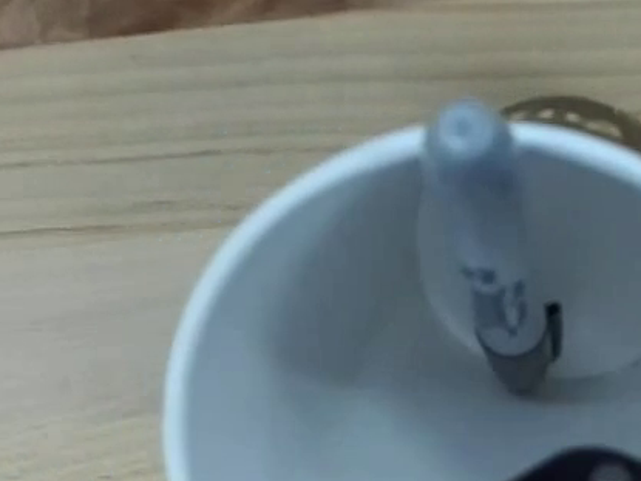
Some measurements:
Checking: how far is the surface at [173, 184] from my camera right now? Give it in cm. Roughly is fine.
26 centimetres
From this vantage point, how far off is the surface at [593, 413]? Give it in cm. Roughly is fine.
24 centimetres
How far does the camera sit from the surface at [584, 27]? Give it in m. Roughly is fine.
0.23 metres
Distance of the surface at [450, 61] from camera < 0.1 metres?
no
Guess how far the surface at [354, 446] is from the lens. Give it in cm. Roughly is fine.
21 centimetres
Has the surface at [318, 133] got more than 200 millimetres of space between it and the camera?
yes
